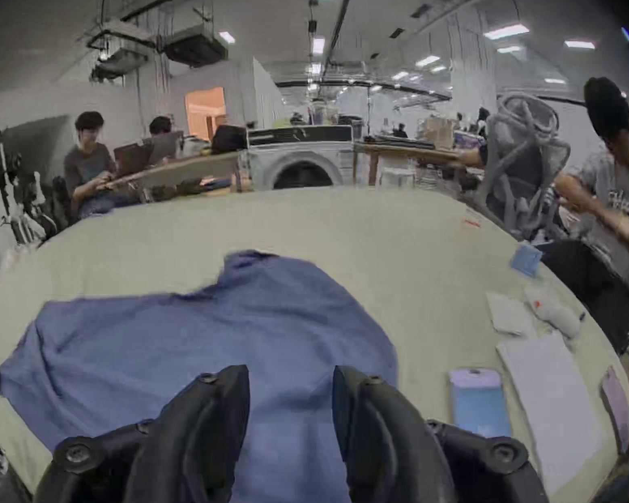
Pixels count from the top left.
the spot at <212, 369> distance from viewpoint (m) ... 0.22
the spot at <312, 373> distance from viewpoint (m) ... 0.22
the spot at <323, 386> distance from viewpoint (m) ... 0.20
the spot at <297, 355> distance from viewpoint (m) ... 0.24
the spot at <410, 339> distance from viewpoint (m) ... 0.26
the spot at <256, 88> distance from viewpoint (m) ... 4.95
